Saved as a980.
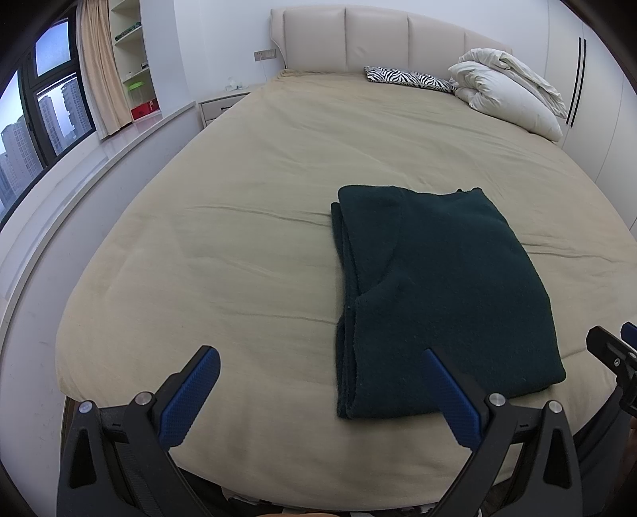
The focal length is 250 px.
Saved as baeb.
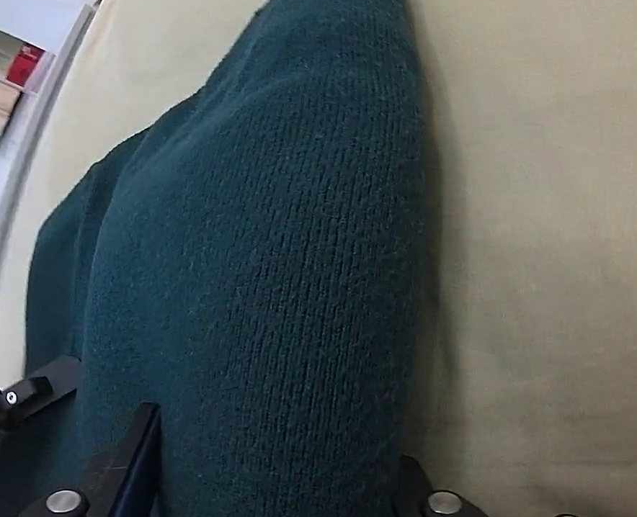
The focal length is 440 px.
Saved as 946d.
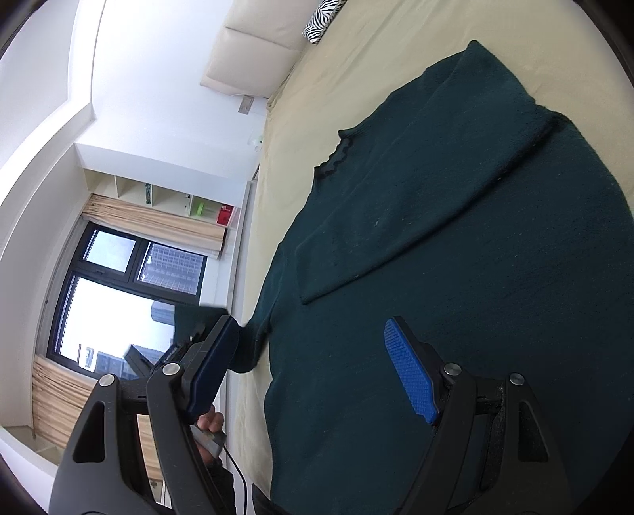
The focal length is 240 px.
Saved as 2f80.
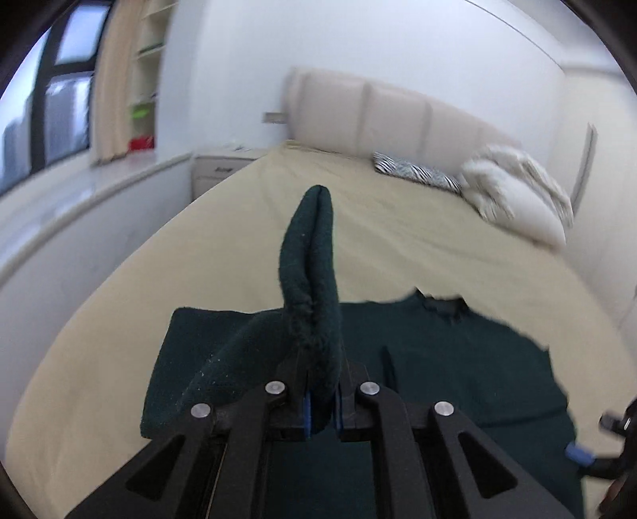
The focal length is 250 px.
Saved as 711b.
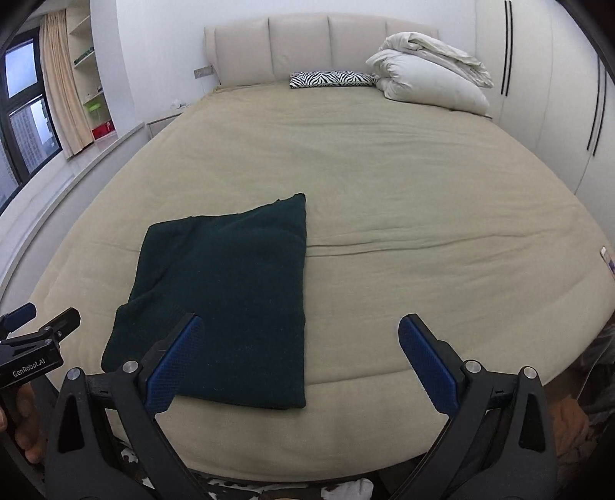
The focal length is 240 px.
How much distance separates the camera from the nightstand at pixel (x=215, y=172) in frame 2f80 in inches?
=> 69 inches
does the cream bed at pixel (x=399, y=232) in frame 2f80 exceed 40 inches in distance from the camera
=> no
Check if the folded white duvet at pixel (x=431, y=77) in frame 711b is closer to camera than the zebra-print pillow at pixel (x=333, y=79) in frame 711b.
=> yes
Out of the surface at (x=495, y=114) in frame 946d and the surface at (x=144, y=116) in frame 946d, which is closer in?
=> the surface at (x=495, y=114) in frame 946d
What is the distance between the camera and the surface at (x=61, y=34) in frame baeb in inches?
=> 82 inches
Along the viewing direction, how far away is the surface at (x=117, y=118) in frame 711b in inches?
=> 72 inches
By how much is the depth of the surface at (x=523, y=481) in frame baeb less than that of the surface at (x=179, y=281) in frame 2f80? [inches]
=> 10 inches
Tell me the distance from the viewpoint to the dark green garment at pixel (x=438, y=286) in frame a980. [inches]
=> 8 inches
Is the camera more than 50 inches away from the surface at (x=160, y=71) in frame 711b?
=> yes
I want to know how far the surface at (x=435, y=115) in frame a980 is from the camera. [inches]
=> 23 inches
